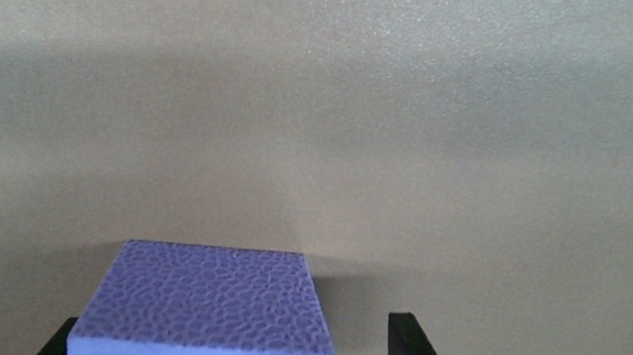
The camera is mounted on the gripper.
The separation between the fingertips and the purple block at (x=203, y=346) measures 0.053 m.
